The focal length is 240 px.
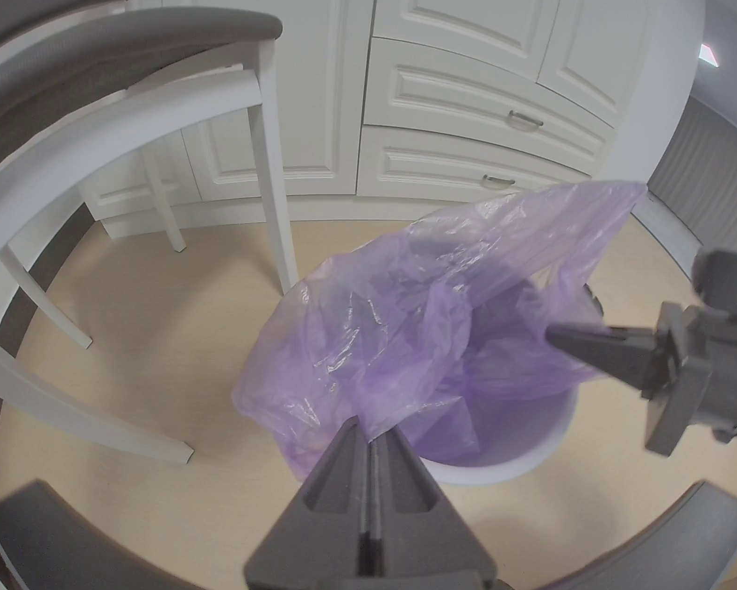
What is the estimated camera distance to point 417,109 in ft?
1.435

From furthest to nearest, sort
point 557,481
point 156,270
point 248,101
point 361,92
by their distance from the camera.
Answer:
point 156,270 > point 361,92 > point 557,481 > point 248,101

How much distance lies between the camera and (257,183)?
0.523 m

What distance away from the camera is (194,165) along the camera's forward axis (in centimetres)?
44.9

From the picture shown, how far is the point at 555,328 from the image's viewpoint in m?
0.130

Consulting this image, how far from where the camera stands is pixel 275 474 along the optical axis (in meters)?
0.277

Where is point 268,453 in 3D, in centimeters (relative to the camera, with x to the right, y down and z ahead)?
(-14.4, 22.7, 29.4)

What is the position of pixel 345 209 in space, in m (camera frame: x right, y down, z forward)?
(-0.061, -0.232, 0.635)

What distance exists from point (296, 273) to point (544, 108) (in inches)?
28.18

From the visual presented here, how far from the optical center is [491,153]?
1.748 feet

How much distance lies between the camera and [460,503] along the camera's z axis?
0.269 m

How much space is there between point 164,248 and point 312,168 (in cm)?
45.3

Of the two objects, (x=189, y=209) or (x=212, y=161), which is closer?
(x=212, y=161)

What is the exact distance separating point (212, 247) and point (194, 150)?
0.241 metres

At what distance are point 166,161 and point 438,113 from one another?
63.6cm

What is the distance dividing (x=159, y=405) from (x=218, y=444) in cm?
13.2

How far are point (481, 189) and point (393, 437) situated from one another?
723 mm

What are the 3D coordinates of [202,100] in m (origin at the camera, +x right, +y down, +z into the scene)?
(-0.138, -0.162, 0.142)

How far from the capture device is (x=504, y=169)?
1.885 feet

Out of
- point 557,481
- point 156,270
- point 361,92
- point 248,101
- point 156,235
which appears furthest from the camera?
point 156,235

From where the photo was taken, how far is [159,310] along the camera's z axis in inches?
16.28

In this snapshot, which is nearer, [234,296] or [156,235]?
[234,296]

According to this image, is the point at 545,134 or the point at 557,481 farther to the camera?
the point at 545,134
